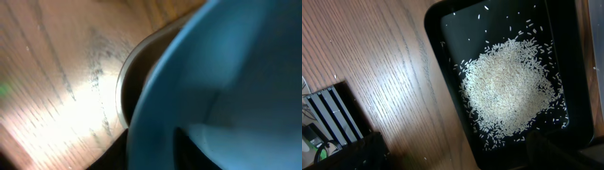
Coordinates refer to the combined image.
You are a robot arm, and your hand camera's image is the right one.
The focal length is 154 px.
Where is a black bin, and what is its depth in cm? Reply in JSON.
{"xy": [449, 71], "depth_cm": 24.7}
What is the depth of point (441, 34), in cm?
23.4
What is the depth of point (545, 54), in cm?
23.8
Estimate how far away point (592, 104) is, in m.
0.26
